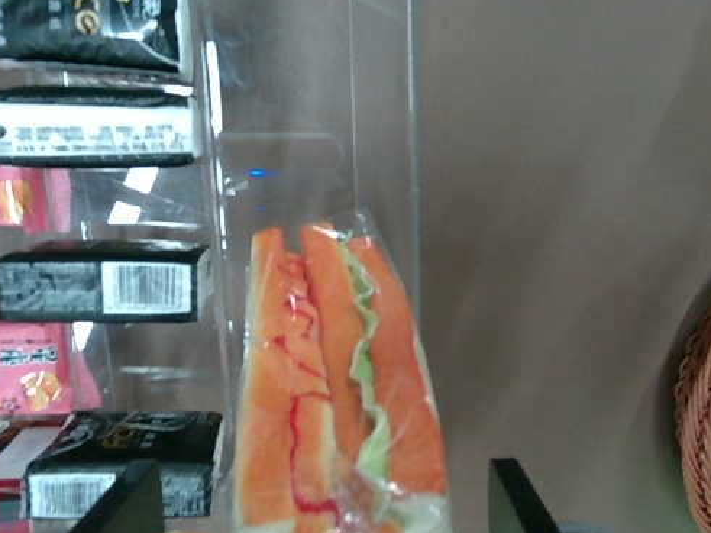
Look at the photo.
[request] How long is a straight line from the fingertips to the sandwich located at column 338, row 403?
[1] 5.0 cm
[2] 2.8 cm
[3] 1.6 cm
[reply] 2
